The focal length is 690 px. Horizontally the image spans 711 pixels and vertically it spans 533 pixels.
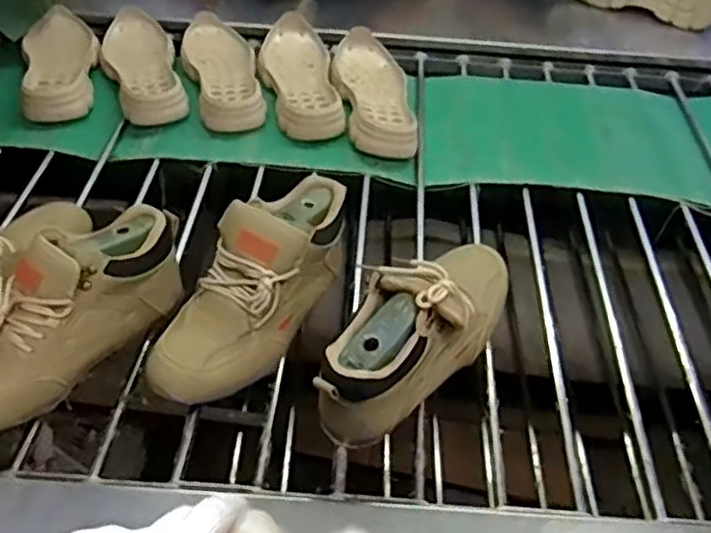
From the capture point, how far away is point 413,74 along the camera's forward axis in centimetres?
110.6

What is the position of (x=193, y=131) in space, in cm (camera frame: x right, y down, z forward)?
(-21.8, -18.1, 93.7)

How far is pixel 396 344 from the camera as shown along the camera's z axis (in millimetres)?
584

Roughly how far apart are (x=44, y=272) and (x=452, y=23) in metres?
0.963

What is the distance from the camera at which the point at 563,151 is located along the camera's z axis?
0.974 meters

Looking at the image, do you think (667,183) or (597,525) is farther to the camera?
(667,183)

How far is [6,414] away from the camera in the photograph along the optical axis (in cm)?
60.0

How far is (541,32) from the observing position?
4.082ft

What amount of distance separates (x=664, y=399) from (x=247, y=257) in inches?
29.26

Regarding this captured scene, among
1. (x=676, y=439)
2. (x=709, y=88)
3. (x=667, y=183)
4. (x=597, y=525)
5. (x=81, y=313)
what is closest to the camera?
(x=597, y=525)

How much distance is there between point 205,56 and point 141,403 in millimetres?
528

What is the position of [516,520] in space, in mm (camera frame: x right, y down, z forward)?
(128, 202, 550)

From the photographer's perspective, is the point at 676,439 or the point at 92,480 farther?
the point at 676,439

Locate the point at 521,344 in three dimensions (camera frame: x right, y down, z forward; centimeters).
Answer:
(26.8, 12.6, 112.0)

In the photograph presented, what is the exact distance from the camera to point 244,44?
3.523ft

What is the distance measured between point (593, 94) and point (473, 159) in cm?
29.0

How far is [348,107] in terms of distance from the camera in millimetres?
974

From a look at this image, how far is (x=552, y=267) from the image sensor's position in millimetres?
1280

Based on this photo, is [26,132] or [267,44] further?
[267,44]

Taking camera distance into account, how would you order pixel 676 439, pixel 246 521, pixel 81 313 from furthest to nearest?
pixel 676 439, pixel 81 313, pixel 246 521

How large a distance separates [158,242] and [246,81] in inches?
17.20

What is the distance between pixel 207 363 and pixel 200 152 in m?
0.381

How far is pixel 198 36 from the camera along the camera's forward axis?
1089 millimetres
